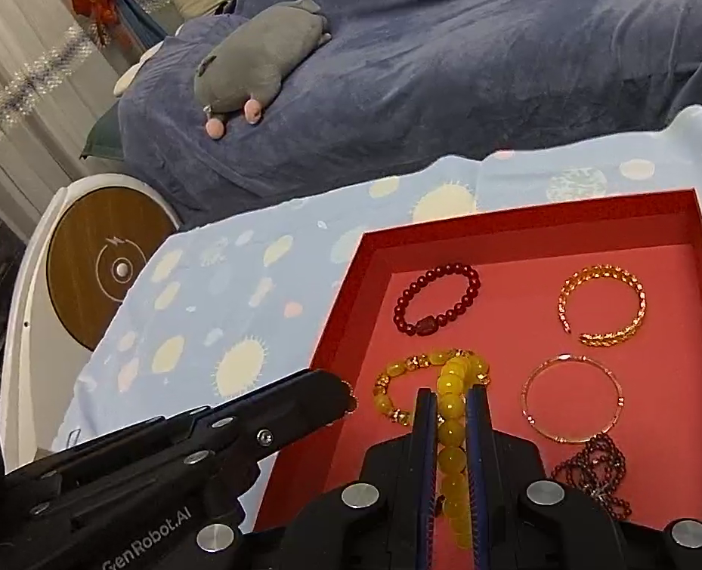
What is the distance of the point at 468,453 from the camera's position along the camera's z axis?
0.092 metres

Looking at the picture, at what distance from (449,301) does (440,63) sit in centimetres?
63.4

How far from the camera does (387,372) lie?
0.319 m

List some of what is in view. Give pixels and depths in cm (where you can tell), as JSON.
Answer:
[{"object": "gold open cuff", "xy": [639, 301], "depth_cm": 24.4}, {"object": "red tray", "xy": [526, 218], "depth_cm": 29.1}, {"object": "dark red bead bracelet", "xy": [424, 325]}, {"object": "thin bangle", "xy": [573, 358]}, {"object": "yellow bead bracelet", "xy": [449, 392]}, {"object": "dark bead chain", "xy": [590, 472]}]

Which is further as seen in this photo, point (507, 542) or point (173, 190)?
point (173, 190)

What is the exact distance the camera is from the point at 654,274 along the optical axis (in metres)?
0.252

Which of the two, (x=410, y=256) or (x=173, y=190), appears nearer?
(x=410, y=256)

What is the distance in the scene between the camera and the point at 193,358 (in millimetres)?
470

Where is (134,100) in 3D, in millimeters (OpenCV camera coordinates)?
(-644, -511, 1168)

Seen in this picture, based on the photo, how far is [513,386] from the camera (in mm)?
265

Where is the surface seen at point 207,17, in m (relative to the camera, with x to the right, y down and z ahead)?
(-0.548, -0.912, 1.396)

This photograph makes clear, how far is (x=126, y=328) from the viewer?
0.610m

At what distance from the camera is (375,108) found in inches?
34.83

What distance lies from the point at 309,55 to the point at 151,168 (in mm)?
540

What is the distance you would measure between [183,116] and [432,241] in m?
1.068

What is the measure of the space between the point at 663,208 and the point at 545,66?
57.4 cm

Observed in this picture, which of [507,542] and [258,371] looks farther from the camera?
[258,371]

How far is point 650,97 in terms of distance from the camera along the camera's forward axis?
0.630 metres
